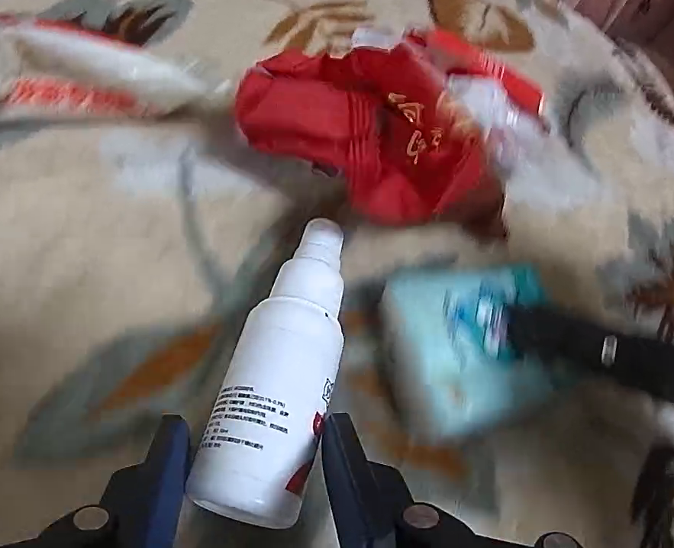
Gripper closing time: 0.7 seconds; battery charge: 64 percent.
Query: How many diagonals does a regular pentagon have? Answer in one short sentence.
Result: A regular pentagon has five diagonals.
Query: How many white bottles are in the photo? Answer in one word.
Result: One
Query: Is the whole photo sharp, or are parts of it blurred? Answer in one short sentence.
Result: Much of the photo is blurred, though the bottle is fairly clear.
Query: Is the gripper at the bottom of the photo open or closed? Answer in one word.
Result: Open
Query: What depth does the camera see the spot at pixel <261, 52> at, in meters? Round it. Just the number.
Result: 0.22
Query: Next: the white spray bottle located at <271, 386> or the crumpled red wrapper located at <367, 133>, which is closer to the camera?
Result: white spray bottle
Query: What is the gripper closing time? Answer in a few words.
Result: 0.7 seconds
